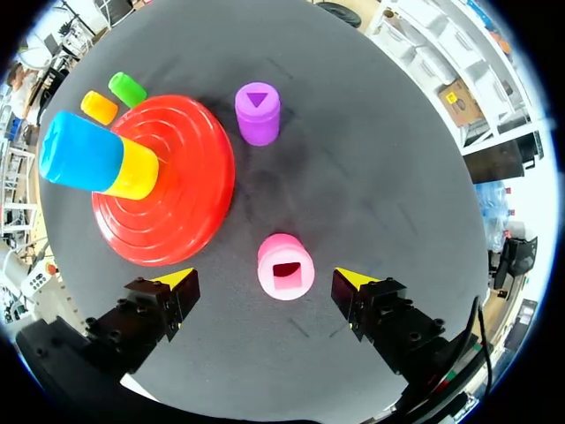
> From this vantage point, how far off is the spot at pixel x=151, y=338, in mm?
43 millimetres
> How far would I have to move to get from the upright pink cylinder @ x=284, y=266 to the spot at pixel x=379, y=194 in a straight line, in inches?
4.8 inches
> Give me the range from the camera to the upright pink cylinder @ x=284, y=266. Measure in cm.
11.0 centimetres
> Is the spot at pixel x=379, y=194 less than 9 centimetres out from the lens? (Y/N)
N
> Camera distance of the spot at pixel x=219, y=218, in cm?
14.9 centimetres
